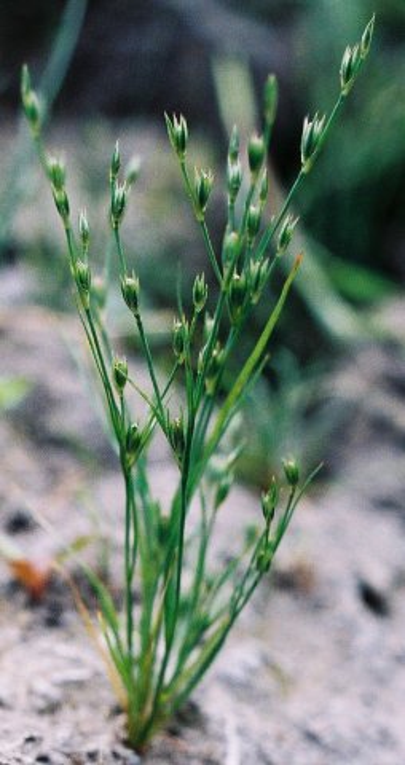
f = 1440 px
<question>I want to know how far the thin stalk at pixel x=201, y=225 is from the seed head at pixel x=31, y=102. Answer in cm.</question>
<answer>3.3 centimeters.</answer>
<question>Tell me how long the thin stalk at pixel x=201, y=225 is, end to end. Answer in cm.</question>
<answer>1.3 centimeters.</answer>
